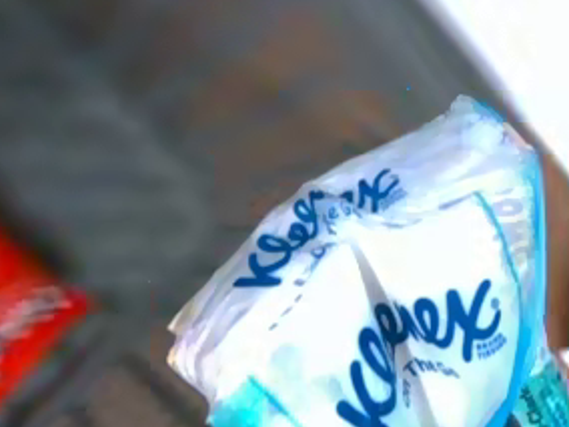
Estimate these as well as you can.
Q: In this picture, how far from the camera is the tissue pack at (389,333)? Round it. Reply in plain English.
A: About 0.08 m.
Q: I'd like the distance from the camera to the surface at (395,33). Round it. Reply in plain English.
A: About 0.52 m from the camera.
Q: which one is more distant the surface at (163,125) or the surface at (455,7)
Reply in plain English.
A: It's the surface at (455,7).
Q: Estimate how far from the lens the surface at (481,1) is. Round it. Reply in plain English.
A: Depth: 0.50 m.
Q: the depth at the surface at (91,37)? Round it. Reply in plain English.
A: 0.44 m, roughly.
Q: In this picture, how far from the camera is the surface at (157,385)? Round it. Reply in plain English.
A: Maybe 0.45 m.
